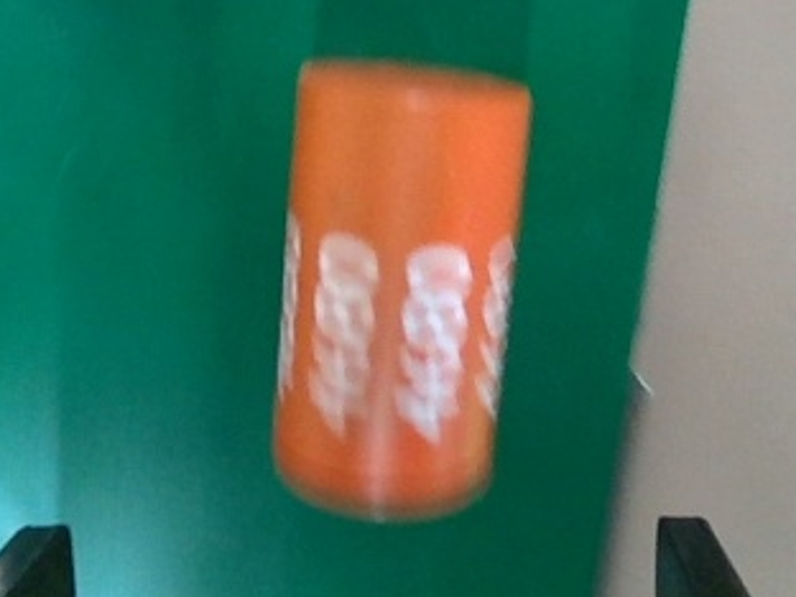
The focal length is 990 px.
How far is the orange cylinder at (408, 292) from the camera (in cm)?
18.9
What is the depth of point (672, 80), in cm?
21.7
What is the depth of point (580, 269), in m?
0.22
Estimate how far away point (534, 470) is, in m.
0.23
